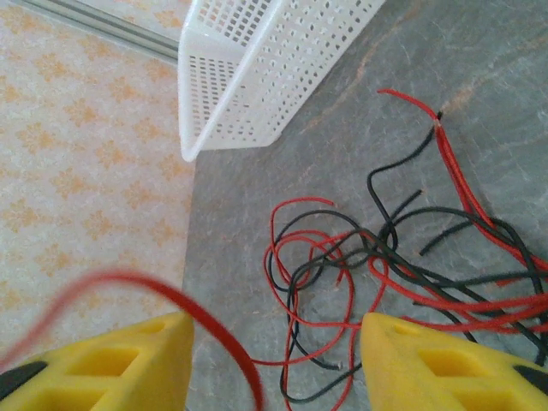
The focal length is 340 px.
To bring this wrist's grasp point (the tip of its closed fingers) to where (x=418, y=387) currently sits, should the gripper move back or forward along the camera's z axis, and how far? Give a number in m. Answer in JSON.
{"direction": "back", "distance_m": 0.035}

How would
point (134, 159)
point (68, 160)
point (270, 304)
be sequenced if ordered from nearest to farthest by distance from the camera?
point (270, 304) < point (68, 160) < point (134, 159)

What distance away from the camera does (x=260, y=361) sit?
371 mm

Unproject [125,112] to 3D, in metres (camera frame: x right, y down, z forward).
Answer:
(-0.317, -0.188, 0.694)

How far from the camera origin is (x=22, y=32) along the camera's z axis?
61.1 cm

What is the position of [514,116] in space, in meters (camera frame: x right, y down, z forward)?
(0.139, -0.050, 0.195)

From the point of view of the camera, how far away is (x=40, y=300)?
1.909 feet

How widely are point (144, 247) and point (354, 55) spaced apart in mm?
556

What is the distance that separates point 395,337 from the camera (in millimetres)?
75

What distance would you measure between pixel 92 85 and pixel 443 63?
66.4 centimetres

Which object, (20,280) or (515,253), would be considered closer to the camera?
(515,253)

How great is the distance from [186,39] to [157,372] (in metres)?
0.52

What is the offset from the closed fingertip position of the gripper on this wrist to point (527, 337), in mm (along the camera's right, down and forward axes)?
(122, 31, 68)

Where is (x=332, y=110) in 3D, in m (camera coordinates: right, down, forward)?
(0.056, -0.093, 0.337)

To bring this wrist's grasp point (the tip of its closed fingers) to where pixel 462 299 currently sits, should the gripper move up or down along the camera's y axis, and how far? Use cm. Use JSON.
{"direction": "down", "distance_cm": 2.4}

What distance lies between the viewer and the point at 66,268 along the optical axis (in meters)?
0.61

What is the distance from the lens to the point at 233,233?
0.49 m

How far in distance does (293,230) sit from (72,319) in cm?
49.4

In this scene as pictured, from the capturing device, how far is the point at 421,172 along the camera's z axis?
24.1cm

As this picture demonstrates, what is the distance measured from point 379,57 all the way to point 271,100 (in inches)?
4.31

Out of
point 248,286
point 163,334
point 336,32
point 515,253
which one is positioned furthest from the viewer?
point 248,286

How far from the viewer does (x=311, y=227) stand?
13.32 inches

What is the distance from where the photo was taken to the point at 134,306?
66.3 centimetres

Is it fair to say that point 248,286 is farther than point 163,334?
Yes

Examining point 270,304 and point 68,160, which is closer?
point 270,304

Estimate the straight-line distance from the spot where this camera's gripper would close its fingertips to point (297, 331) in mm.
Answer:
253

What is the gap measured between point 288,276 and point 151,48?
627 millimetres
